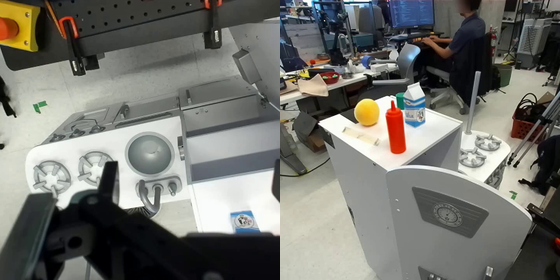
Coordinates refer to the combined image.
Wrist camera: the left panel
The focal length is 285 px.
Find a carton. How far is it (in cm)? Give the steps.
Position in the image: (244, 221)
Edge pixels: (232, 224), (255, 221)
Span in the image = sqrt((255 - 232)^2 + (224 - 221)^2) = 23 px
Real span ≈ 4.4 cm
Depth = focal length * real span / span in the image = 285 * 4.4 / 23 = 54.5 cm
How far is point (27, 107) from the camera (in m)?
1.42
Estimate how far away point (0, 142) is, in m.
1.53
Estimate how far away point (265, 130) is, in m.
0.68
